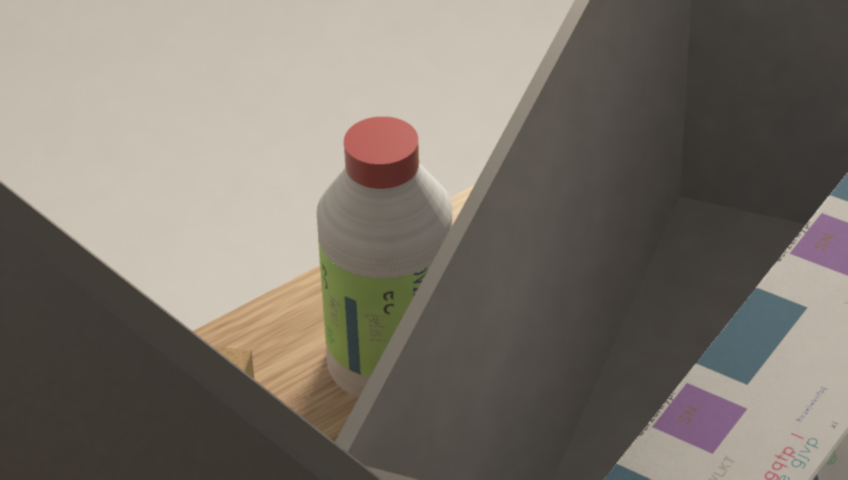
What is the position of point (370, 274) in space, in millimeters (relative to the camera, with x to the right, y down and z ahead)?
(-22, 14, 1023)

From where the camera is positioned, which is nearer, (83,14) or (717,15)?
(717,15)

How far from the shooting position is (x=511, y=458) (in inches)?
37.57

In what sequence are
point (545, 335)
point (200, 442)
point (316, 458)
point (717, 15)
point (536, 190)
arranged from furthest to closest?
point (717, 15) → point (545, 335) → point (536, 190) → point (200, 442) → point (316, 458)

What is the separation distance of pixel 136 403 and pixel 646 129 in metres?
0.583

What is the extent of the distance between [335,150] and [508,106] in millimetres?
158

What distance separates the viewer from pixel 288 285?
1129 mm

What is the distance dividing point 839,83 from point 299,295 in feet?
0.833

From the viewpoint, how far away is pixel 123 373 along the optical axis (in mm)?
498

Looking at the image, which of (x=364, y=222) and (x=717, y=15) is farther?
(x=717, y=15)

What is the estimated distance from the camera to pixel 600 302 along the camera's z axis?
3.432 feet

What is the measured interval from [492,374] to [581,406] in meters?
0.164

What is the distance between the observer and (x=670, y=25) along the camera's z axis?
1058 millimetres

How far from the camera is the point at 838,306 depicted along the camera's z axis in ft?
2.803

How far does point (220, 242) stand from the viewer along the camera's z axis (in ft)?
6.797

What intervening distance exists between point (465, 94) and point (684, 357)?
44.88 inches

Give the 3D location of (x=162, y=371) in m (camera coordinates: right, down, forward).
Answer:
(-0.050, 0.025, 0.483)

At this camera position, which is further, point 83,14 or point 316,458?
point 83,14

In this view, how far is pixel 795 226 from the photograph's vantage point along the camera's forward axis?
3.756ft

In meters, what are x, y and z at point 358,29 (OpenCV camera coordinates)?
(-0.059, -0.190, 2.281)

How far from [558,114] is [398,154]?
0.374 feet

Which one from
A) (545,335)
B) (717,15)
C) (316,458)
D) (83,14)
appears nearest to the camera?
(316,458)

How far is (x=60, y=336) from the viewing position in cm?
51.3
